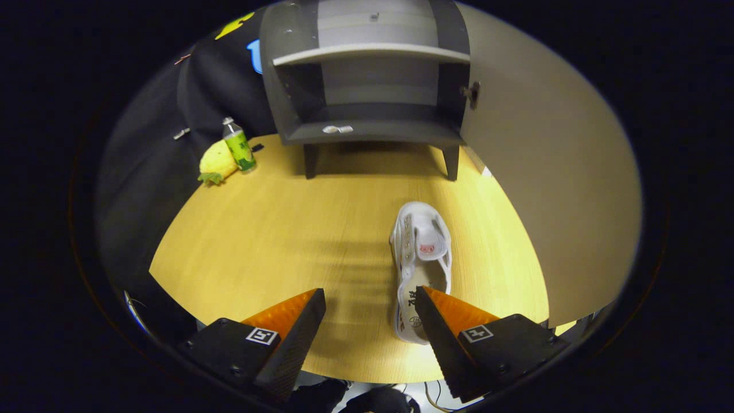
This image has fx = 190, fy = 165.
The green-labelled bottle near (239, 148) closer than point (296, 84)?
No.
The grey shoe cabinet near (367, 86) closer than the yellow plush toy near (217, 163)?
No.
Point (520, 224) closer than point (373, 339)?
No.
